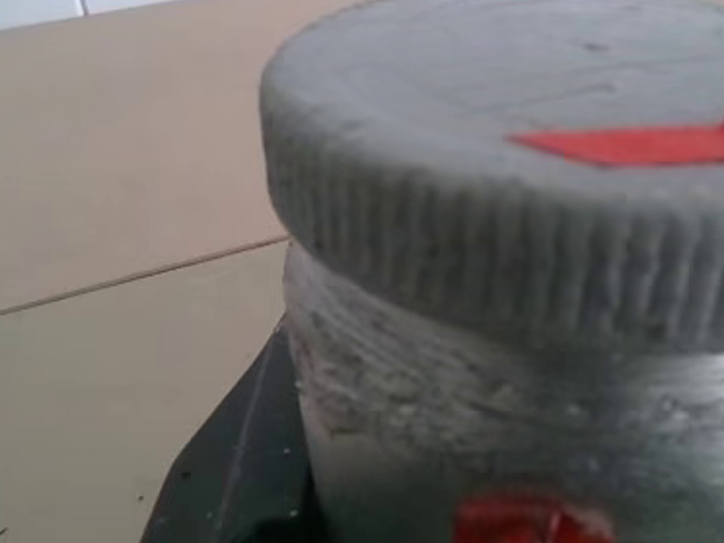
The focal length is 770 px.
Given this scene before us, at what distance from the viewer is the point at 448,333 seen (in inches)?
2.09

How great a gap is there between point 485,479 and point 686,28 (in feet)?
0.138

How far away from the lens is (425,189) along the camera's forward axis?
50 millimetres

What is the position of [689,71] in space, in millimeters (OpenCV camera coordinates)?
(26, -16, 58)

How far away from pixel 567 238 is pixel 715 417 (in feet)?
0.056

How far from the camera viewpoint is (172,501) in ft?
0.212

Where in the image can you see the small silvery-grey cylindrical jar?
[577, 470]

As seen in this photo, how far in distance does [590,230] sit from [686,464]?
1.9 cm

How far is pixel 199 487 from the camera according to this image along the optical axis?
6.5cm

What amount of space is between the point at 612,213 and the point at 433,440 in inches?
0.81

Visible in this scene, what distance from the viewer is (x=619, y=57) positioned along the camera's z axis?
60 mm

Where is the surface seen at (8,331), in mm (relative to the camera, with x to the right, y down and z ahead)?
(-106, 18, 242)

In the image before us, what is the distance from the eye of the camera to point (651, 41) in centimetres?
6.2

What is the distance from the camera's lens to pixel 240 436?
7.0 centimetres

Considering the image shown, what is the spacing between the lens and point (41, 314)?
24.8cm
